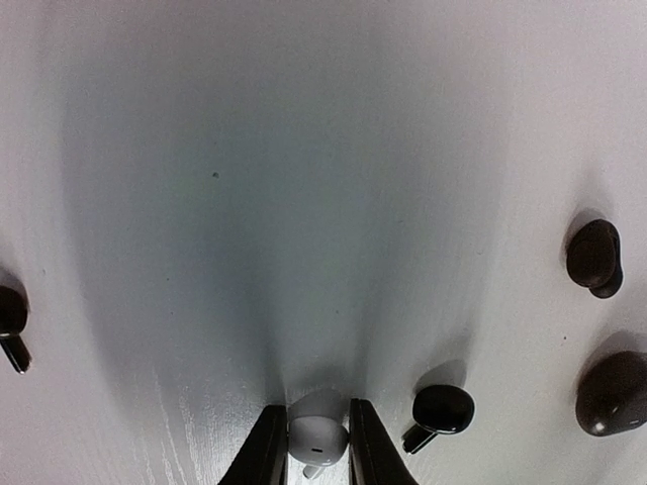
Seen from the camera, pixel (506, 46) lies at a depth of 2.6 inches.
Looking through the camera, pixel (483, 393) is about 3.9 inches away.
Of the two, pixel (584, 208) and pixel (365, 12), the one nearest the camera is pixel (365, 12).
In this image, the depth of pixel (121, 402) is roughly 3.4 inches.
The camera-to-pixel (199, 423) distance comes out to 3.6 inches.
